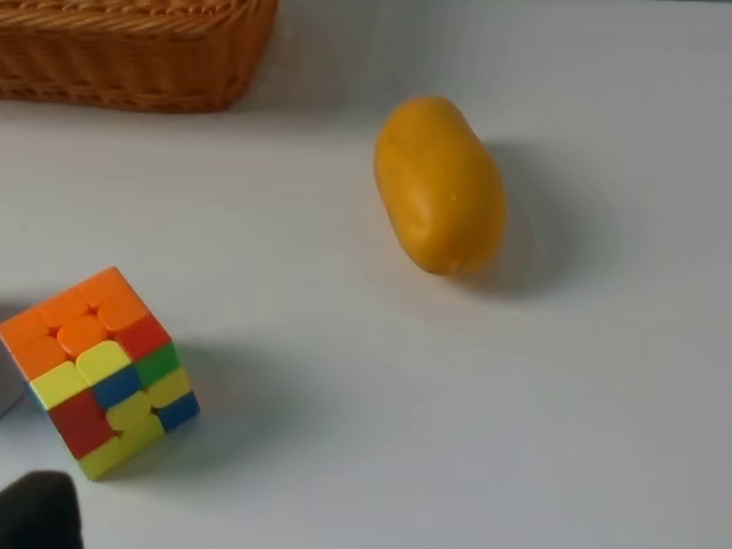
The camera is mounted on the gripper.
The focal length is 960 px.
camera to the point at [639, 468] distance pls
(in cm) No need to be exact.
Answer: Approximately 41cm.
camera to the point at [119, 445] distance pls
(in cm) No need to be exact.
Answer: That's 42cm.
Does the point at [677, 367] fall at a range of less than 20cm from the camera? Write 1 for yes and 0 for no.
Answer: 0
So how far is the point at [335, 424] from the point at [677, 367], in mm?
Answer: Looks like 160mm.
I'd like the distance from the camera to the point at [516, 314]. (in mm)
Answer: It's 470mm away.
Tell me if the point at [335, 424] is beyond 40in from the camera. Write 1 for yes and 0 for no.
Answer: 0
